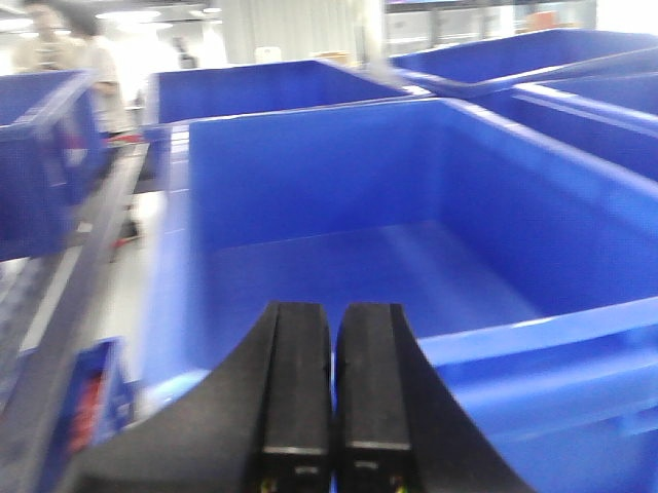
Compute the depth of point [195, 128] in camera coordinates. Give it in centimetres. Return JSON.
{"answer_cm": 54.2}
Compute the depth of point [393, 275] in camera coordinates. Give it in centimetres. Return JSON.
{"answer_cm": 54.0}
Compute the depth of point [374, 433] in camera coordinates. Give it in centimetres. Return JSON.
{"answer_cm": 7.5}
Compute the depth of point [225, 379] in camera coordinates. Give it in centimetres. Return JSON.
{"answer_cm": 8.6}
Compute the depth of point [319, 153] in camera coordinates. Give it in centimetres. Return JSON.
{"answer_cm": 58.6}
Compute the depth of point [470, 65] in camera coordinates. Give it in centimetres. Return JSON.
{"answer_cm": 100.9}
